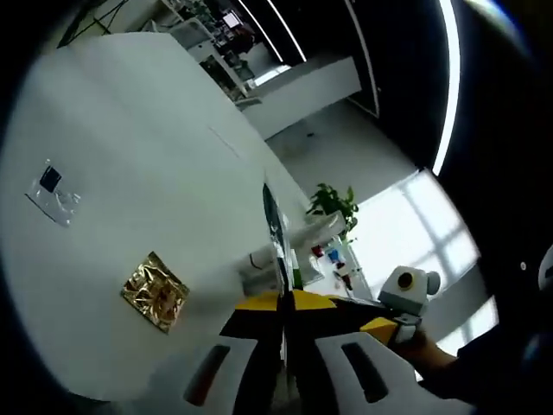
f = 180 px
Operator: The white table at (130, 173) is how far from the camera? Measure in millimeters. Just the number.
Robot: 171
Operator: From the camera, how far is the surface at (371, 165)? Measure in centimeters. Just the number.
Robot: 276.2
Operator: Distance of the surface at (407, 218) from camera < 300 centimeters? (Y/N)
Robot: Y.
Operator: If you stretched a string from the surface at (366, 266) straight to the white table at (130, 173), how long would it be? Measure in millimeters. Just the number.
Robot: 2643
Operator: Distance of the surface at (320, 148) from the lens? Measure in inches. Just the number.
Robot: 130.0
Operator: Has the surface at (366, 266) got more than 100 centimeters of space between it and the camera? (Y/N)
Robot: Y.
